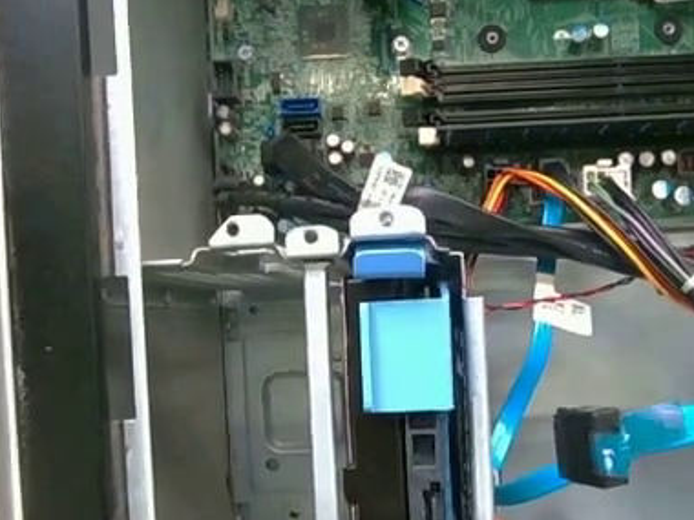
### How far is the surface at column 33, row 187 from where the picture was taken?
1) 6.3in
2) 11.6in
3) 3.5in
1

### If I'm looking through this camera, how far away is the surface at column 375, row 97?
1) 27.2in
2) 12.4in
2

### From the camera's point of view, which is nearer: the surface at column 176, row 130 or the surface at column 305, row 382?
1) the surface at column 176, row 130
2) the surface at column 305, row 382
1

